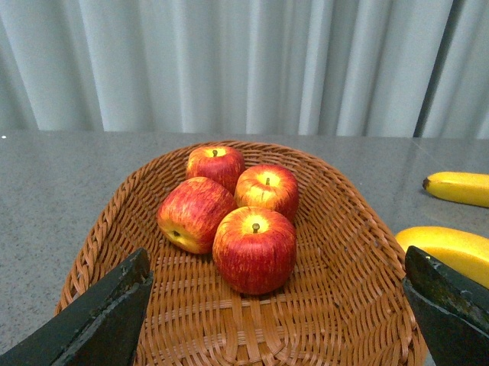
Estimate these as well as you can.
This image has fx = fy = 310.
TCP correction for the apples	left 2 mm, down 85 mm
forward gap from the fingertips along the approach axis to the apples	94 mm
